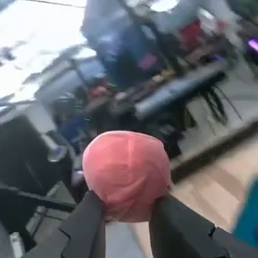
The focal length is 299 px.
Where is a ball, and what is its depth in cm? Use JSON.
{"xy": [126, 176], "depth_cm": 9.9}
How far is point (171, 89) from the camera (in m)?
1.281
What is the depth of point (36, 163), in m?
4.205
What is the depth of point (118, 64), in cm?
130.0
